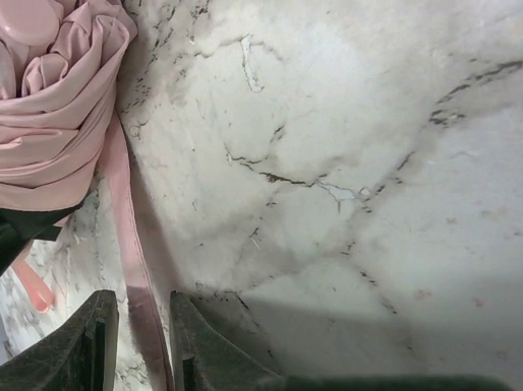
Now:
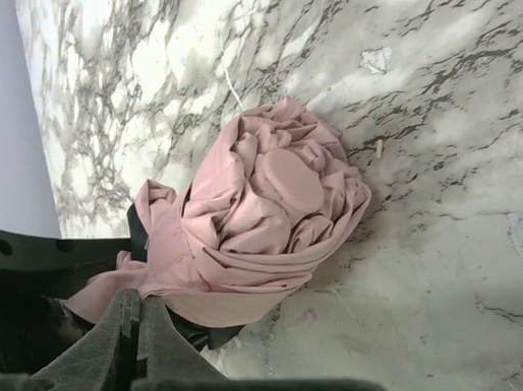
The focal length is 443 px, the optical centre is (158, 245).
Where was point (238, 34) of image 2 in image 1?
out of view
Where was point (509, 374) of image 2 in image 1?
[252, 230]
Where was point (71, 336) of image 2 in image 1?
out of view
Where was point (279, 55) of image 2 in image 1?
out of view
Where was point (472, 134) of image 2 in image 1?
out of view
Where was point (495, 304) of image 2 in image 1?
[238, 152]
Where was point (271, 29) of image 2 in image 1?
out of view
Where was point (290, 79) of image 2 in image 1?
out of view
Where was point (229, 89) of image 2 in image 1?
out of view
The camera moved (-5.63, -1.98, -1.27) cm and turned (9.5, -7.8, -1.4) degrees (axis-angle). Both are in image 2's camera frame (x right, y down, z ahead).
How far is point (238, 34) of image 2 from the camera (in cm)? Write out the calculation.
In image 1: out of view, so can't triangulate
Depth ≈ 19.7 cm
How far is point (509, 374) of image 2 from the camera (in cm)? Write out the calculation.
In image 1: (252, 230)
Lens distortion: too large to triangulate
Depth ≈ 11.7 cm
